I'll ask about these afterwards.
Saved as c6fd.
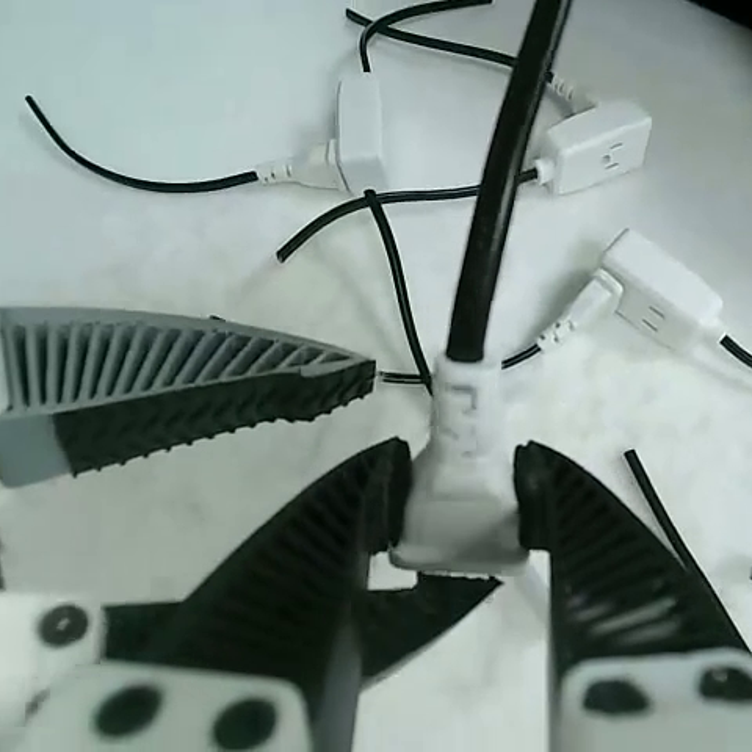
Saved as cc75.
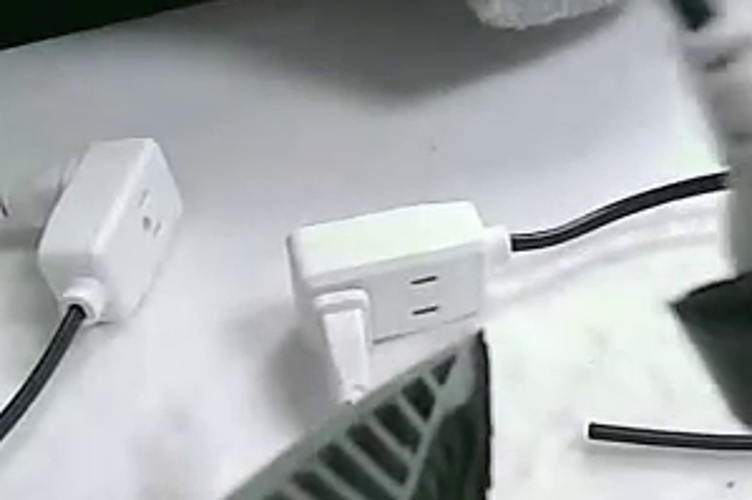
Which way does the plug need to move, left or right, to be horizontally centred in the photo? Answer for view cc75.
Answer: Right.
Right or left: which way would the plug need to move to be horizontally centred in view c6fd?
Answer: Left.
